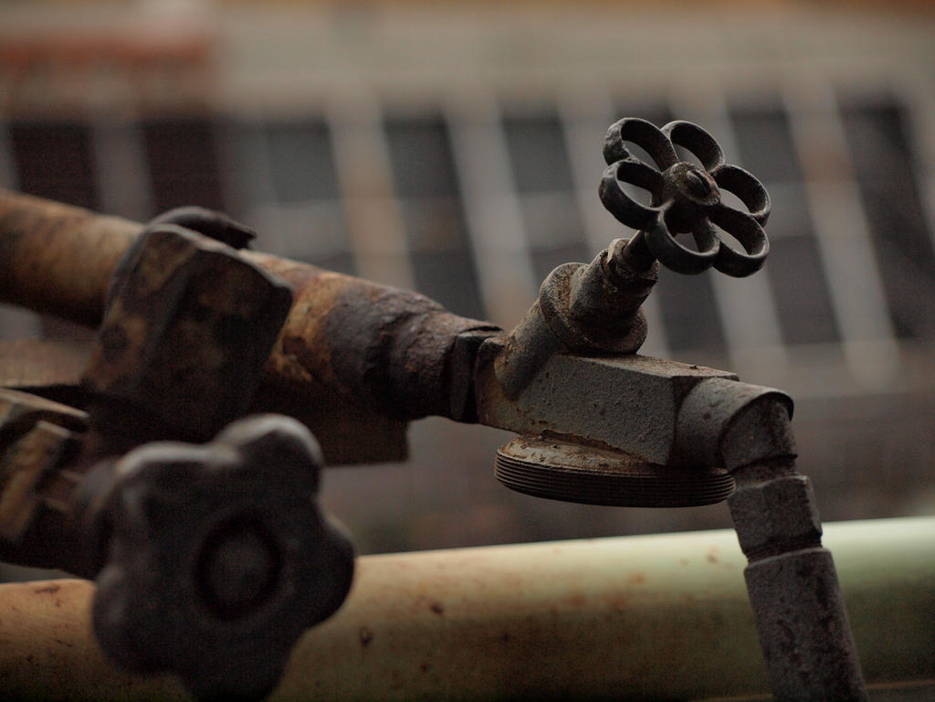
Question: Camera distance of the metal valve at (621, 324)? I need it in cm.
Answer: 57.0 centimetres

Question: Which of these is closer to the viewer: the surface at (253, 562) or the surface at (622, 301)?
Answer: the surface at (253, 562)

Question: Can you estimate how far the hexagonal nut at (776, 515) is from the metal valve at (621, 324)? I need it in cm.
Answer: 9.5 centimetres

